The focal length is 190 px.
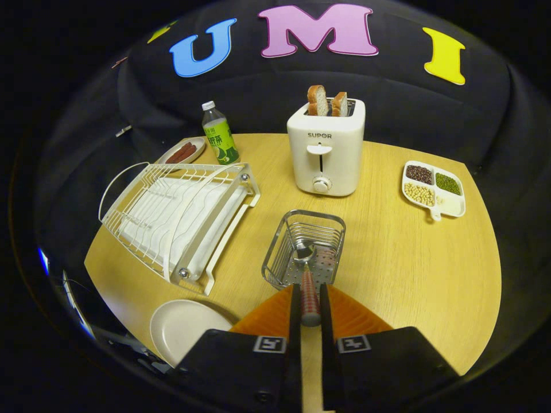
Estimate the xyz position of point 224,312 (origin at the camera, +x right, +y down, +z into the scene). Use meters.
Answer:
(-0.086, 0.178, 0.234)

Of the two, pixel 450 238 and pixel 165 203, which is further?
pixel 165 203

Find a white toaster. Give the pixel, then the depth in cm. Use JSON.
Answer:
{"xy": [326, 149], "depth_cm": 24.8}

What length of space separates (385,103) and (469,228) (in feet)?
1.506

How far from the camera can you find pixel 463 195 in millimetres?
242

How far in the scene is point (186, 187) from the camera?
0.449 m

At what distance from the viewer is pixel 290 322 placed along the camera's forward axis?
0.283ft

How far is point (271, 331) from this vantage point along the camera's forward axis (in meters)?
0.078

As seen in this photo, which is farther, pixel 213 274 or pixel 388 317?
pixel 213 274

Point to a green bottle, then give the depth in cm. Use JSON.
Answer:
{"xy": [220, 135], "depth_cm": 39.2}

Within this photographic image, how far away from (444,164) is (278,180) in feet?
1.465

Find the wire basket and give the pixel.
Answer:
(284,235)

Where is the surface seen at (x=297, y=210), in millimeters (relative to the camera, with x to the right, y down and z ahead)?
(24, 6, 213)

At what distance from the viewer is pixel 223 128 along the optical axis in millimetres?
387

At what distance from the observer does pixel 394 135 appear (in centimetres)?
48.6

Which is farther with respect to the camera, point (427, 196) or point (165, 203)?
point (165, 203)

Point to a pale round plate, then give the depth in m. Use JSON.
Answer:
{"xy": [181, 330], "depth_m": 0.214}

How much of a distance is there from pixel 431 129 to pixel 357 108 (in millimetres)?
392

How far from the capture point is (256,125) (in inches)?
24.76

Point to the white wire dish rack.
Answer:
(181, 215)

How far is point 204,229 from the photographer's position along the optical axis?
0.255 m

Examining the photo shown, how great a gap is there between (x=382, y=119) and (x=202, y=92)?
2.107 ft
